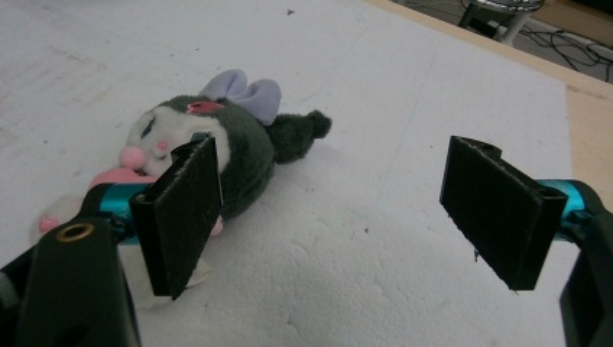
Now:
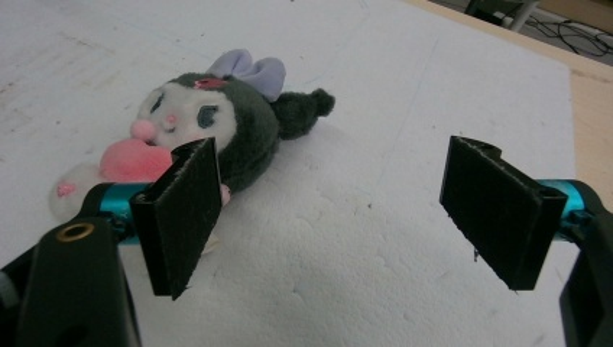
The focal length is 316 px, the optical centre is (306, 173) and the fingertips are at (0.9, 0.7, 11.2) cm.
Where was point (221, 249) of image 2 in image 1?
[214, 278]
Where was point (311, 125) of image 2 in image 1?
[307, 148]
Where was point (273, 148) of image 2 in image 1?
[268, 174]
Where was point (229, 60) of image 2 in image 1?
[223, 81]
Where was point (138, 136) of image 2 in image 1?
[126, 165]
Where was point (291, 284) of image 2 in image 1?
[285, 315]
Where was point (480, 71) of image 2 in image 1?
[477, 88]
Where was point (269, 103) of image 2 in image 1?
[264, 127]
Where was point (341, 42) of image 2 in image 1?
[338, 58]
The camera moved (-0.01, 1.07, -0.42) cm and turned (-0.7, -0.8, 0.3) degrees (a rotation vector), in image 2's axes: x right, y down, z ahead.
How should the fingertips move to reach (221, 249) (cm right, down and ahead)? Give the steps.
In image 1: (214, 278)
Lens distortion: small
Without the rotation = (214, 278) rotated by (0.7, 0.8, -0.3) degrees = (220, 274)
Shift in y = 274 − 249 = 25 px
Pixels from centre = 274 − 173 = 101 px
Depth = (focal length × move down − pixels from centre × move ahead) / shift = (316 × 1.07 − 101 × (-0.42)) / 25 = (338.12 − (-42.42)) / 25 = 380.54 / 25 = 15.2 cm
Right of the camera = (x − centre x) × depth / focal length = (221 − 306) × 15.2 / 316 = -4.1 cm
Down from the camera = (y − centre y) × depth / focal length = (249 − 173) × 15.2 / 316 = 3.7 cm
Offset = (right, down, depth) − fingertips = (-4.1, 3.7, 15.2) − (0.9, 0.7, 11.2) = (-5.0, 3.0, 4.0) cm
Would closing now pinch that exact spot? no
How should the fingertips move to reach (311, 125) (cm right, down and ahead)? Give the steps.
In image 1: (307, 148)
Lens distortion: small
Without the rotation = (307, 148) rotated by (0.7, 0.8, -0.3) degrees = (311, 144)
Shift in y = 144 − 125 = 19 px
Pixels from centre = 144 − 173 = -29 px
Depth = (focal length × move down − pixels from centre × move ahead) / shift = (316 × 1.07 − (-29) × (-0.42)) / 19 = (338.12 − 12.18) / 19 = 325.94 / 19 = 17.2 cm
Right of the camera = (x − centre x) × depth / focal length = (311 − 306) × 17.2 / 316 = 0.3 cm
Down from the camera = (y − centre y) × depth / focal length = (125 − 173) × 17.2 / 316 = -2.6 cm
Offset = (right, down, depth) − fingertips = (0.3, -2.6, 17.2) − (0.9, 0.7, 11.2) = (-0.6, -3.3, 6.0) cm
Would closing now pinch that exact spot? no
